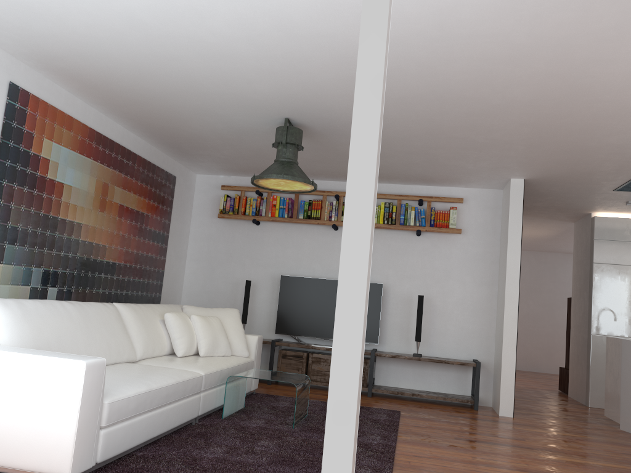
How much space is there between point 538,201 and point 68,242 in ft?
17.9

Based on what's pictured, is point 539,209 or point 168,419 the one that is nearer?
point 168,419

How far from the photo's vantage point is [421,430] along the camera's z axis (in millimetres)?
4575

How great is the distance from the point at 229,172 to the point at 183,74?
301 cm

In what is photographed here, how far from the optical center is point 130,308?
4321 millimetres

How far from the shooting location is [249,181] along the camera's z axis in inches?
277

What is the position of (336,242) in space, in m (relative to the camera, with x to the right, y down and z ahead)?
(0.25, 0.08, 6.72)

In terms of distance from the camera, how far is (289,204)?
6692mm

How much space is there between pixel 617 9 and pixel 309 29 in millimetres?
1570

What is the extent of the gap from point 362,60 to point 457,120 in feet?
9.22

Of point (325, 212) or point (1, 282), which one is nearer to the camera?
point (1, 282)

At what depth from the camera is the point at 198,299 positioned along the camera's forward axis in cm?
694

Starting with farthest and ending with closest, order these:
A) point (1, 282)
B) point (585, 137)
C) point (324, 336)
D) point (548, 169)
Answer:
1. point (324, 336)
2. point (548, 169)
3. point (585, 137)
4. point (1, 282)

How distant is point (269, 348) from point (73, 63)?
3.99 metres

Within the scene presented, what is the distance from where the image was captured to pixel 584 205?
22.6 ft

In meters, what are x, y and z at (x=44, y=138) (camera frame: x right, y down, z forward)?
(-2.11, -0.76, 4.25)

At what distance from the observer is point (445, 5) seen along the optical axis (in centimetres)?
275

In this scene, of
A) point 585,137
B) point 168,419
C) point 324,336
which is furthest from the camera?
point 324,336

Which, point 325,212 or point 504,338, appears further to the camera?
point 325,212

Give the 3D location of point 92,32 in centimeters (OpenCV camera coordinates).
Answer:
(-139, -127, 340)

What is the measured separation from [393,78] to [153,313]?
273 cm

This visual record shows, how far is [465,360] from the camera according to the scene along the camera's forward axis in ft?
20.4

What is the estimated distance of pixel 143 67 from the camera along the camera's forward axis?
387cm
